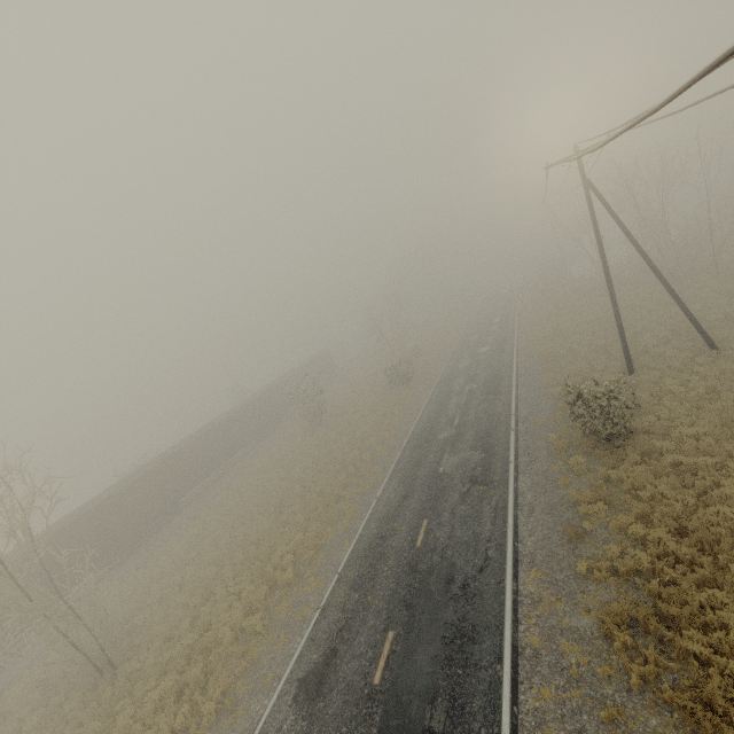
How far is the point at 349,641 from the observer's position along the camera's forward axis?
12133mm

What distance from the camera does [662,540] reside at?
10758 mm

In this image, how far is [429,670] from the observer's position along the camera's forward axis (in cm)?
1011

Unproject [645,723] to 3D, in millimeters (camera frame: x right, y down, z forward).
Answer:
(5675, 7266, 7488)

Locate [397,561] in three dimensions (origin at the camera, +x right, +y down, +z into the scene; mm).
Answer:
(1207, 7718, 14570)

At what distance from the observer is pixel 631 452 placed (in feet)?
47.0

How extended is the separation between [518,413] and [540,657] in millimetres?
14065

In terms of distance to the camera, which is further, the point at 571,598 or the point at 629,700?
the point at 571,598

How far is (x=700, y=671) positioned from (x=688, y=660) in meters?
0.88

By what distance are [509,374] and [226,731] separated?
2488 cm

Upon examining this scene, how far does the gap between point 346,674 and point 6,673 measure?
2208 centimetres

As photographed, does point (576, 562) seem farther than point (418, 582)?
No

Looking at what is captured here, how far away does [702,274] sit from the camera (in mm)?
28891

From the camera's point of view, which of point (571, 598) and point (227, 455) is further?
point (227, 455)

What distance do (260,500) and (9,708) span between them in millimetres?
14332

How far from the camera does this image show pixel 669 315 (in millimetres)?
25094

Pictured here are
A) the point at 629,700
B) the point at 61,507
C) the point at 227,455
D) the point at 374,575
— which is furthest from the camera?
the point at 61,507

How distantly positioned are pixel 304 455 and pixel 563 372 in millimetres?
21477

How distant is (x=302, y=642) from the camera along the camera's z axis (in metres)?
13.1

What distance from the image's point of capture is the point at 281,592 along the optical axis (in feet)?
54.1

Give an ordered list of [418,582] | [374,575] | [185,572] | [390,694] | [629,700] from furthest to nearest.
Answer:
1. [185,572]
2. [374,575]
3. [418,582]
4. [390,694]
5. [629,700]
